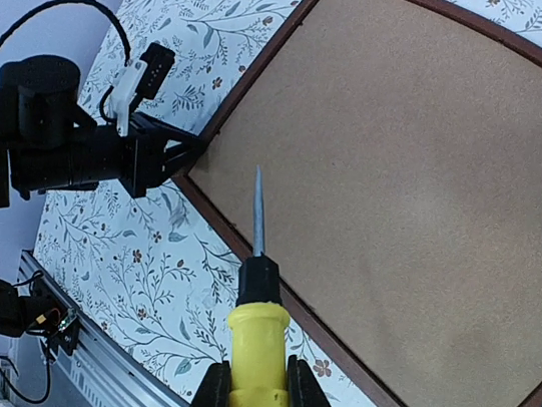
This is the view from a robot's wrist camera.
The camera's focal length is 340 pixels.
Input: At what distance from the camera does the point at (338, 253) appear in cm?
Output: 29.2
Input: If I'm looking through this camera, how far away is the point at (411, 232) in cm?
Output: 26.4
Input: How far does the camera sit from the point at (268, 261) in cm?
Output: 10.8
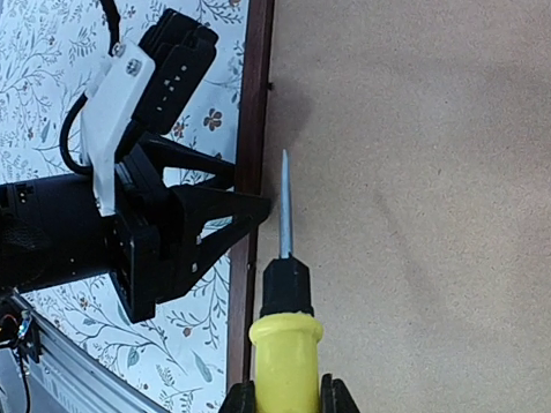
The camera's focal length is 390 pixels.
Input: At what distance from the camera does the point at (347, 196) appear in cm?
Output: 22.5
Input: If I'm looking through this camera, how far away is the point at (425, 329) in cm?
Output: 20.6
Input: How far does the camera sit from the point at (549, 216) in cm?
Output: 16.7
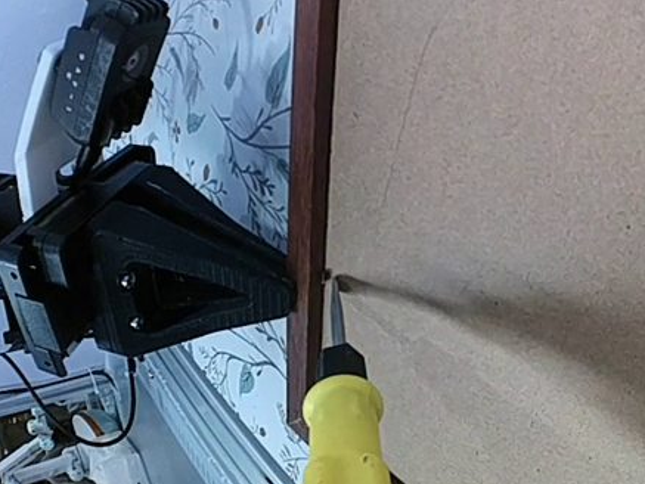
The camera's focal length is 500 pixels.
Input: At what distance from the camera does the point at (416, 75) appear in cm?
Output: 13.1
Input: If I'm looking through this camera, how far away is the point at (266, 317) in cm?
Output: 19.6
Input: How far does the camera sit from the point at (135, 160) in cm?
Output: 22.2
